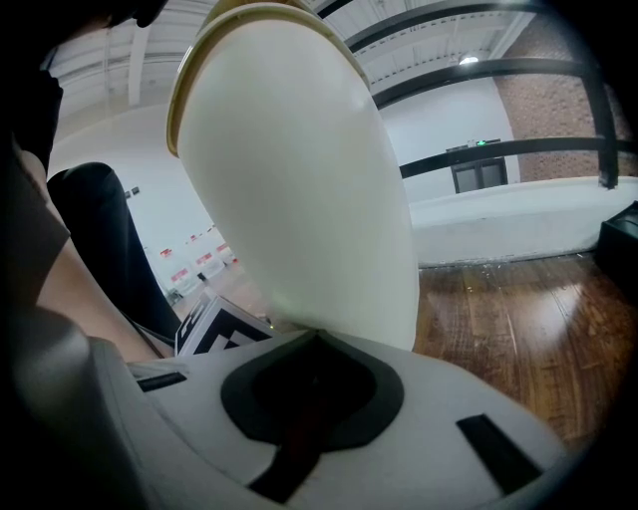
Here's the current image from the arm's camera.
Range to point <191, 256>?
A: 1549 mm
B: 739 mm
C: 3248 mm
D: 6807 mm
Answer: A
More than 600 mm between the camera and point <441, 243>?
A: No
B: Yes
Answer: A
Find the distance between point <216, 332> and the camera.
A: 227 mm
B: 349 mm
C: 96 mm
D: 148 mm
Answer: C
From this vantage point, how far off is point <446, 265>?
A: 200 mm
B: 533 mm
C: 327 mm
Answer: C
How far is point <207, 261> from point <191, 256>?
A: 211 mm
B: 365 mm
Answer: A
